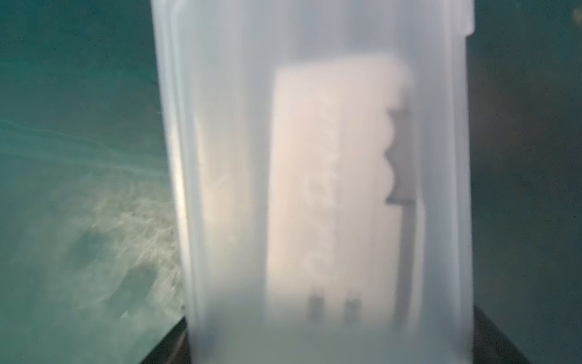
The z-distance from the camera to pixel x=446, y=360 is 7.0 cm.
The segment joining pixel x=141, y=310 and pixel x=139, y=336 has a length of 1.0 cm.
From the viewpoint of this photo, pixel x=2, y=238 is 14.2 cm away.
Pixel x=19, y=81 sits 13.9 cm from the camera.
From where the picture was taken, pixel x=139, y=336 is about 14.3 cm away.
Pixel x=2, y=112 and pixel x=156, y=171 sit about 6.7 cm from each other.
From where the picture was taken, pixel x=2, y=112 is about 14.0 cm away.
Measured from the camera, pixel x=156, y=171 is 14.0 cm away.
